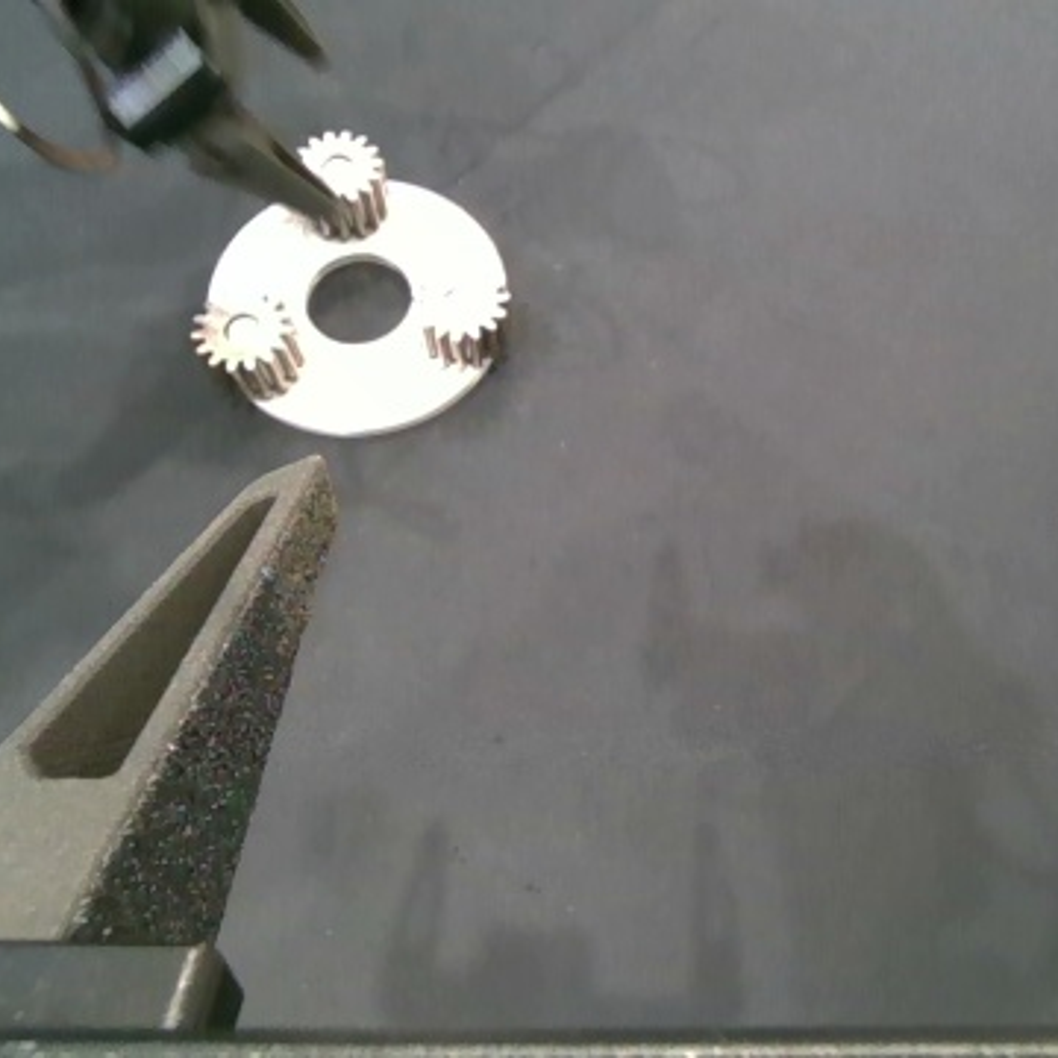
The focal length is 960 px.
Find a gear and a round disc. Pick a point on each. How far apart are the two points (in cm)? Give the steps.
Gear: at (342, 157), depth ~ 44.4 cm
Round disc: at (374, 386), depth ~ 43.2 cm
Offset across the image ~ 11.1 cm
Depth offset = 44.4 - 43.2 = 1.2 cm
Distance = sqrt(offset across the image**2 + depth offset**2) = sqrt(11.1**2 + 1.2**2) = 11.2 cm
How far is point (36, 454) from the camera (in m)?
0.422
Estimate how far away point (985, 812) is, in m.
0.386
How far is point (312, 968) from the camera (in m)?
0.353
